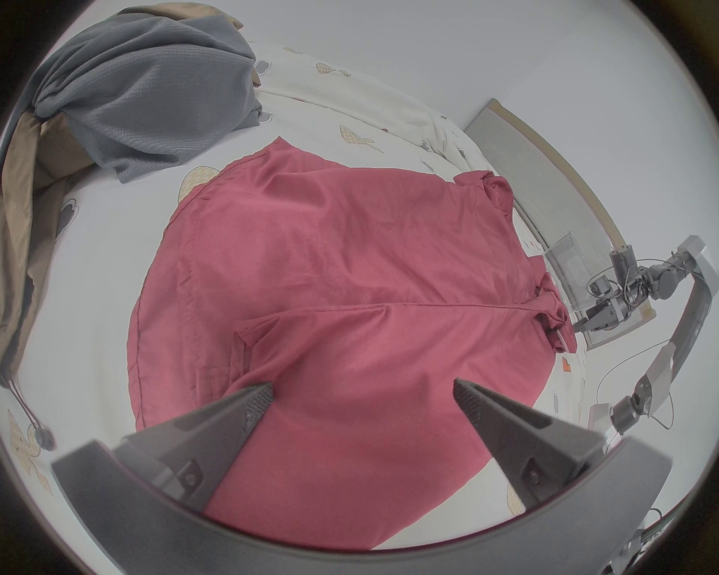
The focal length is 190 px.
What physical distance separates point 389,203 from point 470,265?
0.393 feet

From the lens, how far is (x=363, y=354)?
101 millimetres

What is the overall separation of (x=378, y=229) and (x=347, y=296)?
69 mm

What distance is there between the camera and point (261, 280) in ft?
0.306

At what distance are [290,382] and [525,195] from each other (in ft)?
4.228

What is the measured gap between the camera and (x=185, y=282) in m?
0.076

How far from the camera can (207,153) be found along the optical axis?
12.7 centimetres

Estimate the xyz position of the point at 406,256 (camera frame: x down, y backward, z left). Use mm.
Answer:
(-27, -162, -40)

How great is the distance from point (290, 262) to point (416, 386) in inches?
4.09

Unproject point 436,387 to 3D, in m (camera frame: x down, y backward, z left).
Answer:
(0.065, -0.112, -0.050)

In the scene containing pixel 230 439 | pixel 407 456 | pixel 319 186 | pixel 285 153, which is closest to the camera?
pixel 230 439

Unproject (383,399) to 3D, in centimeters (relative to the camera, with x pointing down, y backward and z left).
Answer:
(6.1, -9.7, -1.3)

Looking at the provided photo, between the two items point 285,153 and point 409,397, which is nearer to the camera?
point 409,397

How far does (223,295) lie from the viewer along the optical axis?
0.268ft

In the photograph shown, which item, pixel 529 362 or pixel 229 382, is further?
pixel 529 362

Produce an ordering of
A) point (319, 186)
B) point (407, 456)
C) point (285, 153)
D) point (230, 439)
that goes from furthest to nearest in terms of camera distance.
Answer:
point (285, 153) → point (319, 186) → point (407, 456) → point (230, 439)

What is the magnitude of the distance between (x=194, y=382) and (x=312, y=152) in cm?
23.8

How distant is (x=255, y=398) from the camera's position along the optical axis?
0.070 meters

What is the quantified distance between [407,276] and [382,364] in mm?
74

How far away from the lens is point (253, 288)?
0.295 feet

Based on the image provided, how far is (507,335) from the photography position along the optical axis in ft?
0.594

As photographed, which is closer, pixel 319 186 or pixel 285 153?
pixel 319 186

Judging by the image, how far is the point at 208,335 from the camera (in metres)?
0.071
